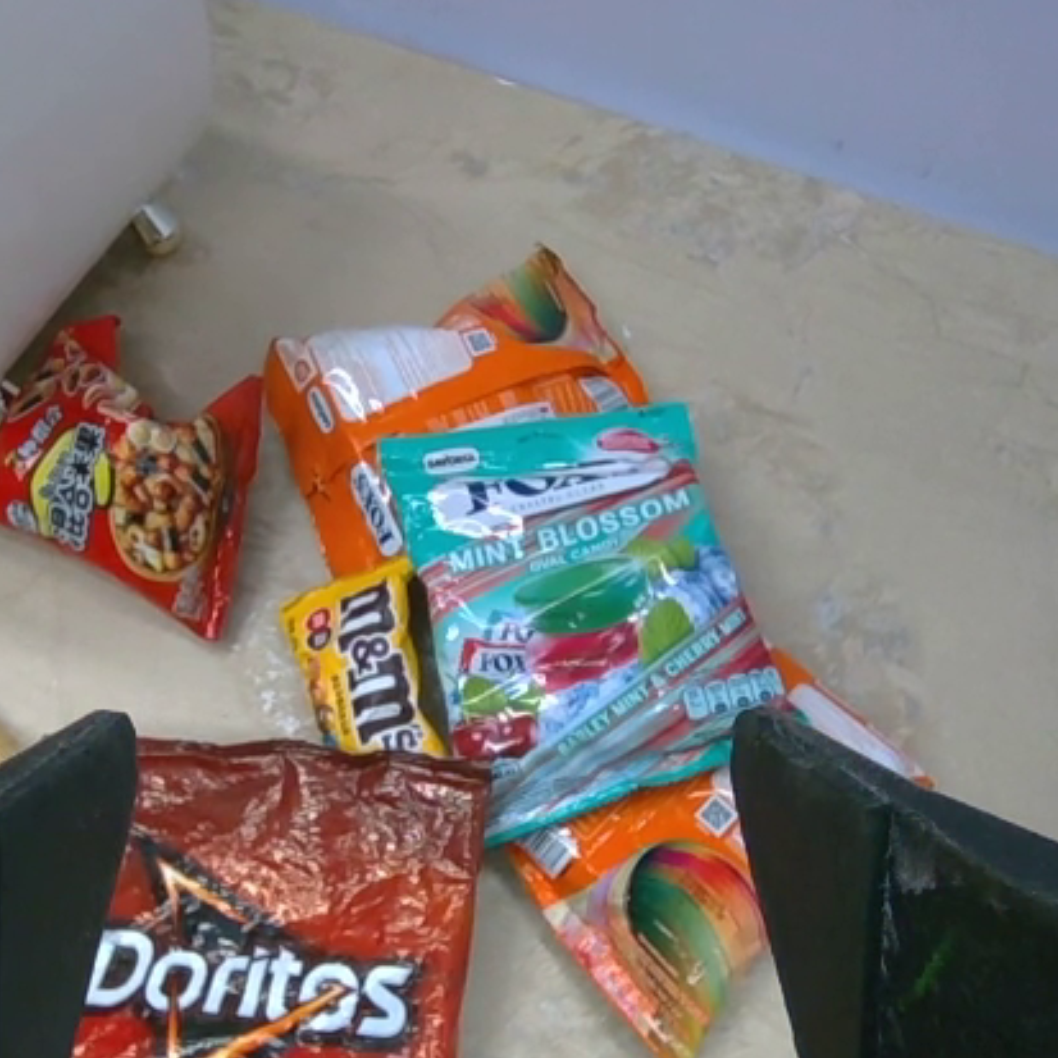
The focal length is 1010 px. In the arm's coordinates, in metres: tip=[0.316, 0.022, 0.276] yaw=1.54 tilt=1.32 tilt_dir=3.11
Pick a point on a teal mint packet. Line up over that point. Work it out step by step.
Teal mint packet: pixel (564, 610)
Spot straight below the gripper: (429, 931)
Gap right in the image ~ 0.051 m
Gap up in the image ~ 0.117 m
Image right, in the arm's axes = (cos(yaw), sin(yaw)) = (cos(1.54), sin(1.54)) = (0.031, 1.000)
Image up, in the arm's axes = (-sin(yaw), cos(yaw)) = (-1.000, 0.031)
Move = gap right * image right + gap up * image up = 0.051 * (0.031, 1.000) + 0.117 * (-1.000, 0.031) = (-0.115, 0.055) m
Goal = tip + move = (0.316, 0.022) + (-0.115, 0.055) = (0.201, 0.077) m
Length of the move = sqrt((-0.115)**2 + 0.055**2) = 0.127 m
Lined up before the move (within 0.02 m)? 0.127 >= 0.02, so no
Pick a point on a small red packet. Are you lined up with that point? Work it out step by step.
Small red packet: pixel (119, 482)
Spot straight below the gripper: (429, 931)
Gap right in the image ~ -0.126 m
Gap up in the image ~ 0.171 m
Image right, in the arm's axes = (cos(yaw), sin(yaw)) = (cos(1.54), sin(1.54)) = (0.031, 1.000)
Image up, in the arm's axes = (-sin(yaw), cos(yaw)) = (-1.000, 0.031)
Move = gap right * image right + gap up * image up = -0.126 * (0.031, 1.000) + 0.171 * (-1.000, 0.031) = (-0.175, -0.121) m
Goal = tip + move = (0.316, 0.022) + (-0.175, -0.121) = (0.141, -0.099) m
Length of the move = sqrt((-0.175)**2 + (-0.121)**2) = 0.213 m
Lined up (within 0.02 m)? 0.213 >= 0.02, so no
